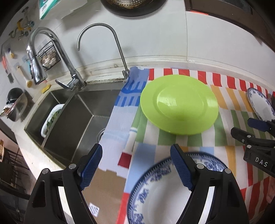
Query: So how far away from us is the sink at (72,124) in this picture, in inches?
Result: 18.4 in
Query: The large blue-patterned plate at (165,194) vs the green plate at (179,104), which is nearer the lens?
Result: The large blue-patterned plate
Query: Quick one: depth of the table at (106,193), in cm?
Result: 17.3 cm
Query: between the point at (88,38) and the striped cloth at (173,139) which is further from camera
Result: The point at (88,38)
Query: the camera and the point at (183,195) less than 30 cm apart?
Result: Yes
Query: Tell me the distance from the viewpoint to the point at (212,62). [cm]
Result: 29.4 cm
